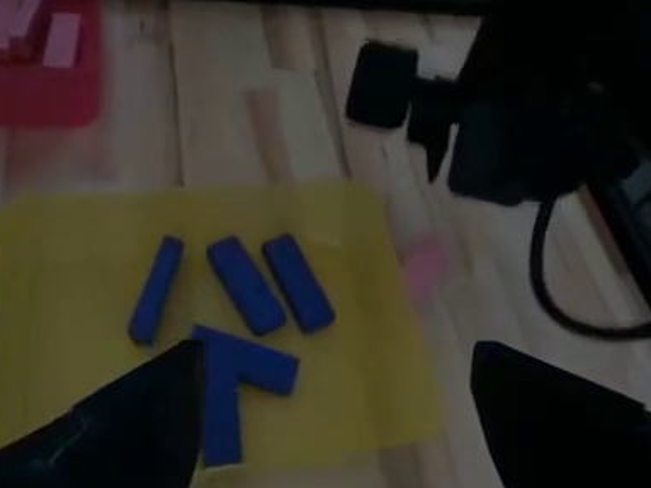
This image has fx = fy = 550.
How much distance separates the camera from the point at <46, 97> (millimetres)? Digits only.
420

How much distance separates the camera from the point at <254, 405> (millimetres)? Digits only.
361

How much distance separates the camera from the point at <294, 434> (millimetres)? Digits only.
358

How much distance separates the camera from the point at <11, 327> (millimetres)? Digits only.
350

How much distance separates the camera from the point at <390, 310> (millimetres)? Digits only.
390

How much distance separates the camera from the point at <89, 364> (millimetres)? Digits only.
350

